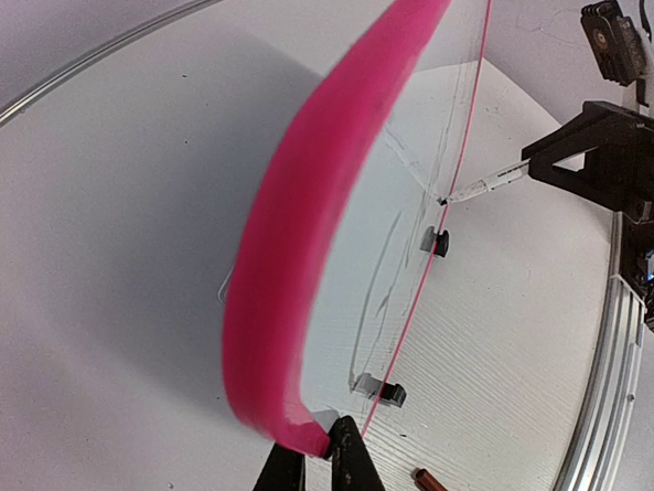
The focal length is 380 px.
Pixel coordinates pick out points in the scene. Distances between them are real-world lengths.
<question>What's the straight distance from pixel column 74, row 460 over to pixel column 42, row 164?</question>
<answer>26.4cm.</answer>
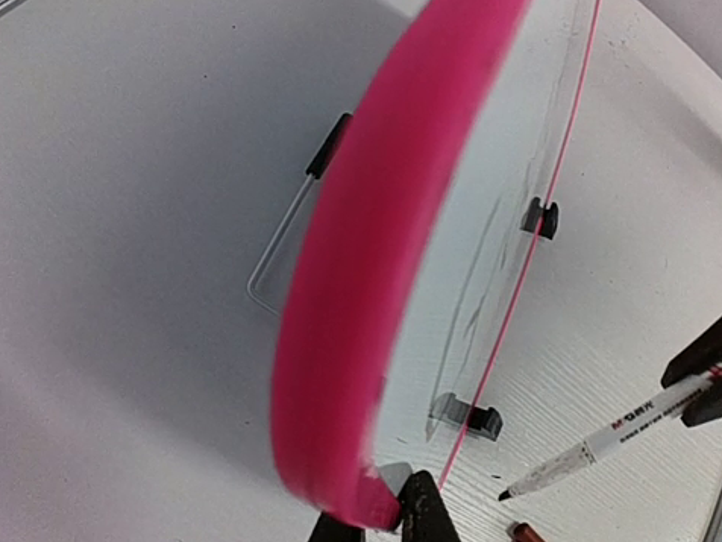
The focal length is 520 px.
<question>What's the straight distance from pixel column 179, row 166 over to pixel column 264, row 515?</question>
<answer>21.6cm.</answer>
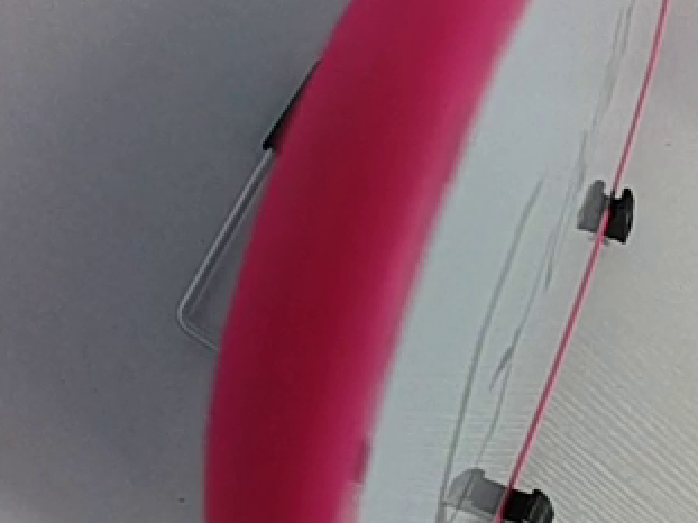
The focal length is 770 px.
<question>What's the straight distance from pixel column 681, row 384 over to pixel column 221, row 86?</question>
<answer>26.7cm.</answer>
